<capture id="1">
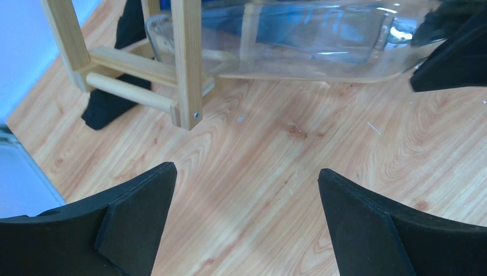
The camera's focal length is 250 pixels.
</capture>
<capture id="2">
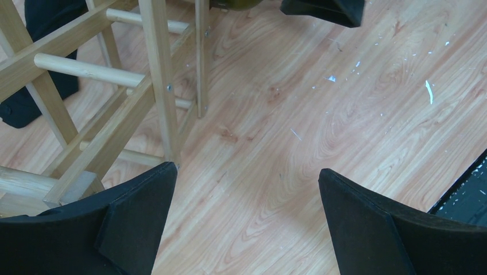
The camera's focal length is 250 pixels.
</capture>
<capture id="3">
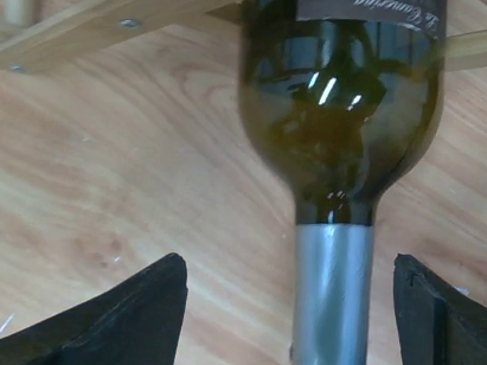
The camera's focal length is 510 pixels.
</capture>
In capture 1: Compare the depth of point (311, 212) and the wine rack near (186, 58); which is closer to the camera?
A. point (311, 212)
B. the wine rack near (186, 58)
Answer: B
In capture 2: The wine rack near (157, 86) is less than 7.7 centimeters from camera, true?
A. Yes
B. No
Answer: B
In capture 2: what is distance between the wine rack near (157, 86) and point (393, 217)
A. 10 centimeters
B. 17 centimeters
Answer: B
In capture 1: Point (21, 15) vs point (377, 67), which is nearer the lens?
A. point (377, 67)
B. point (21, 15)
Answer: A
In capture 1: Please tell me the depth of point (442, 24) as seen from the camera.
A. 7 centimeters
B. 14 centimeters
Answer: B
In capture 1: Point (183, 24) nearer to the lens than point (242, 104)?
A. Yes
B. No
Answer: A
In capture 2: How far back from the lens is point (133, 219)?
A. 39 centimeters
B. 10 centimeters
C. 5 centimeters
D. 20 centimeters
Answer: B
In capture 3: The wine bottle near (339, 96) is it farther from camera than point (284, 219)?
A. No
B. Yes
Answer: A
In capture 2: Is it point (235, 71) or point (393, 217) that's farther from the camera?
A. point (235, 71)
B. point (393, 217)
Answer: A
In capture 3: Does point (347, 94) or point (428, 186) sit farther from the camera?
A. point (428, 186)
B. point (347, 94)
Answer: A
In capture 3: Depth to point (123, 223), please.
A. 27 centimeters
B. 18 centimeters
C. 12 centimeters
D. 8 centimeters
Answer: A
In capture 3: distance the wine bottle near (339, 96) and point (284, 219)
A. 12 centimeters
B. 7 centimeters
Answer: A
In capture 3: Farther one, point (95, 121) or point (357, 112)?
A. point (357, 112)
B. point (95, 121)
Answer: B
